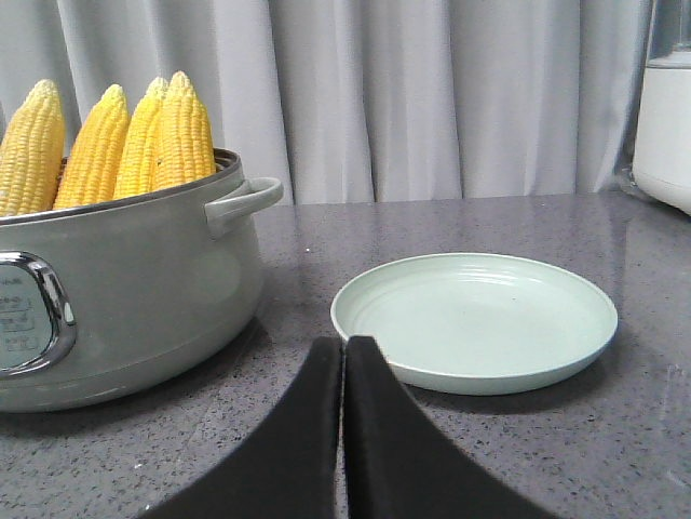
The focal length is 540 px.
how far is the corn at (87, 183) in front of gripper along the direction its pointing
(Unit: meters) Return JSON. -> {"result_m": 0.326}
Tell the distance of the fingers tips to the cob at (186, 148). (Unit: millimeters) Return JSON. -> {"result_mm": 335}
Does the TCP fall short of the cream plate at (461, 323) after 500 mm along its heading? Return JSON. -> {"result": false}
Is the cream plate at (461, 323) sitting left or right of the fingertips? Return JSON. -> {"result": "right"}
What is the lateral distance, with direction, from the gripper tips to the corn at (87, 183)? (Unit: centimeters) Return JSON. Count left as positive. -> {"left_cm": 20.4}
